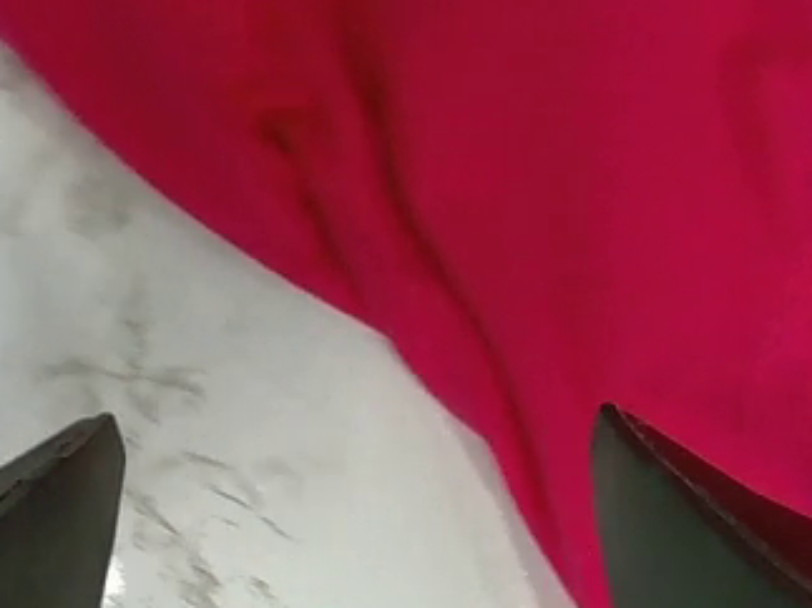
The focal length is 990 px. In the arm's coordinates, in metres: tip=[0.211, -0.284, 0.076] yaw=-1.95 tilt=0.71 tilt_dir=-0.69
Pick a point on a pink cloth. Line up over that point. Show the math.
Pink cloth: pixel (672, 89)
Going straight down, the gripper lands at: (277, 346)
Offset right in the picture ≈ 0.087 m
Offset up in the picture ≈ 0.053 m
Picture right, in the arm's axes = (cos(yaw), sin(yaw)) = (cos(-1.95), sin(-1.95)) = (-0.370, -0.929)
Picture up, in the arm's axes = (-sin(yaw), cos(yaw)) = (0.929, -0.370)
Move = offset right * picture right + offset up * picture up = 0.087 * (-0.370, -0.929) + 0.053 * (0.929, -0.370) = (0.017, -0.100) m
New position = tip + move = (0.211, -0.284) + (0.017, -0.100) = (0.228, -0.384) m
Distance to move = sqrt(0.017^2 + (-0.100)^2) = 0.101 m
Already lined up (within 0.02 m)? 0.101 >= 0.02, so no
